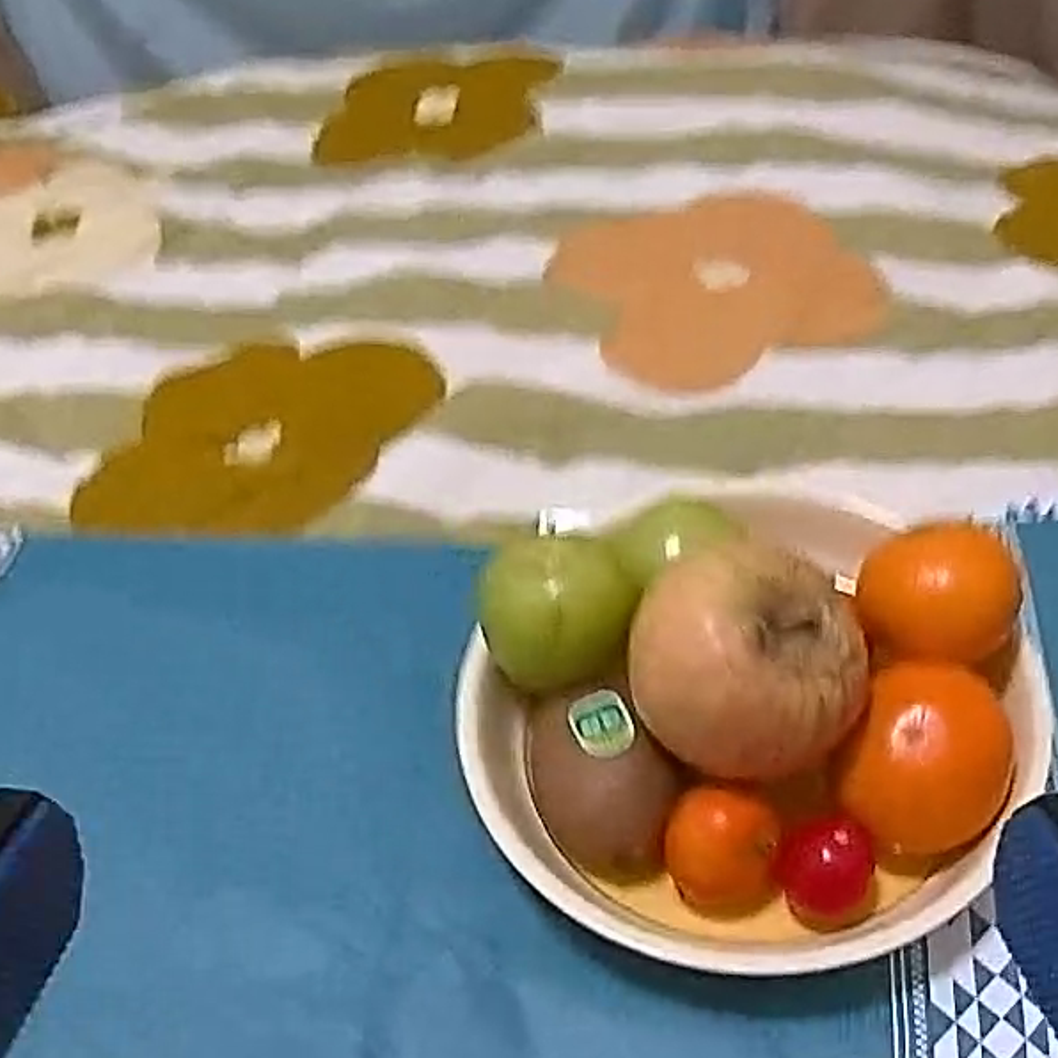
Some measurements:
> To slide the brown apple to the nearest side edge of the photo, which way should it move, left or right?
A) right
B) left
A
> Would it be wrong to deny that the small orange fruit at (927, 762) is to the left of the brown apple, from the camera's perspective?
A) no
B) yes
A
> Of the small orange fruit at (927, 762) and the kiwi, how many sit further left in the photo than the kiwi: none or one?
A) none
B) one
A
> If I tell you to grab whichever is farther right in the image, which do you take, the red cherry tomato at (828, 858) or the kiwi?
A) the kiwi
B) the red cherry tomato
B
